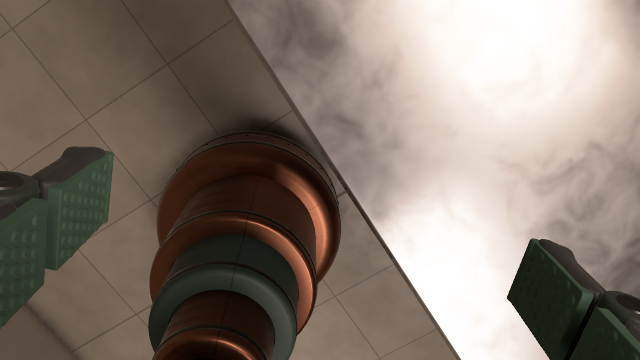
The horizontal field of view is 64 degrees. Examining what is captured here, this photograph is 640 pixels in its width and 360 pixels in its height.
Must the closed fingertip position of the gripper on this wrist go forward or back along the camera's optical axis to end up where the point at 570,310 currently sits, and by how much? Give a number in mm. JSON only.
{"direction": "back", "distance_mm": 26}

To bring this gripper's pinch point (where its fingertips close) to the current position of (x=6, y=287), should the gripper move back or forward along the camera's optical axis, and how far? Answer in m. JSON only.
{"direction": "back", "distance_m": 0.061}

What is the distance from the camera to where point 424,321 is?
1.74m

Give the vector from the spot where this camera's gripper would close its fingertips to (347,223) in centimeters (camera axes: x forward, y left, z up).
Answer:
(143.4, -8.6, -12.1)

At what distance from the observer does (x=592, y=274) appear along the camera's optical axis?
27.15 inches

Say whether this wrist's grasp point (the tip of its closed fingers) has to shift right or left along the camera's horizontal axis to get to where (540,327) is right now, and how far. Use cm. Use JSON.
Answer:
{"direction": "right", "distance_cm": 6.7}

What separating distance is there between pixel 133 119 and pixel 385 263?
0.90 m

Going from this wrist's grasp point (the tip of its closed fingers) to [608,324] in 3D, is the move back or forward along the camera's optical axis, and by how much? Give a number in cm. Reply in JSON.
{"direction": "back", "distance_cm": 4.1}

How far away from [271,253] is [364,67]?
592 mm

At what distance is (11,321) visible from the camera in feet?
5.25

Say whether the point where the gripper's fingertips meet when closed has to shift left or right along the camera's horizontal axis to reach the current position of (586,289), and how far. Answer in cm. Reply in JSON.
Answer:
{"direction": "right", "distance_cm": 7.4}

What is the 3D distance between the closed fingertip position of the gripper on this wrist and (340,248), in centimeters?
148.0

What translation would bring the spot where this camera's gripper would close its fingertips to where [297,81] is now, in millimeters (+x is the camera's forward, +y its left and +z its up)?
(424, 27, 131)

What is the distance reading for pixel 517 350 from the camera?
28.78 inches

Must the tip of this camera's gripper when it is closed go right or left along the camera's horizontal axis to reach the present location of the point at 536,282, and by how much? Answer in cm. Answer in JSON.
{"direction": "right", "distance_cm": 6.8}

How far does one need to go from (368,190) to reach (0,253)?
553 mm

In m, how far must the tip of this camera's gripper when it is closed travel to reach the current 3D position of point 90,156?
0.07

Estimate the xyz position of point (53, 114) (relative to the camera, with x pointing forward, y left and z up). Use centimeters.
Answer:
(147.0, 77.1, 18.9)

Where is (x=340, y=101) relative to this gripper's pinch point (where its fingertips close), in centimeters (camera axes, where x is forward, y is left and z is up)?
(43.3, -2.4, 10.9)

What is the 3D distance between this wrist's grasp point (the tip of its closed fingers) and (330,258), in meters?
1.28
